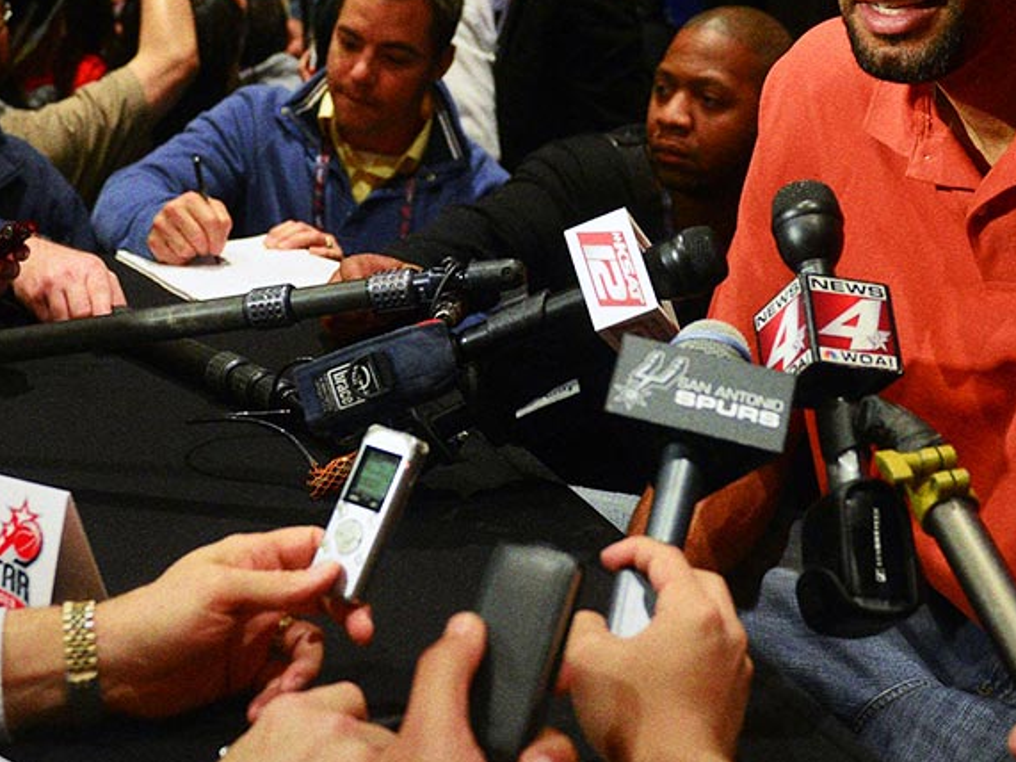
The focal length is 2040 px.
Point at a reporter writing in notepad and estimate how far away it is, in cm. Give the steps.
Pixel: (319, 137)
Edges: (127, 250), (452, 57)
Size in the image = √((452 - 127)² + (250 - 57)²) = 378 px
Real size ≈ 43.4 cm
Depth = focal length · real size / size in the image = 2040 · 43.4 / 378 = 234.2 cm
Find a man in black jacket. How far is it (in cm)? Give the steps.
Pixel: (595, 186)
Edges: (484, 408), (748, 9)
Size in the image = √((748 - 484)² + (408 - 9)²) = 478 px
Real size ≈ 49.8 cm
Depth = focal length · real size / size in the image = 2040 · 49.8 / 478 = 212.5 cm
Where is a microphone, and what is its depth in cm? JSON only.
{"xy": [161, 324], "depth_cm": 131.4}
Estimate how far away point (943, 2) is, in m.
1.31
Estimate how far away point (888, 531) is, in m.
0.95
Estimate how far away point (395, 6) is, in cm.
227.8
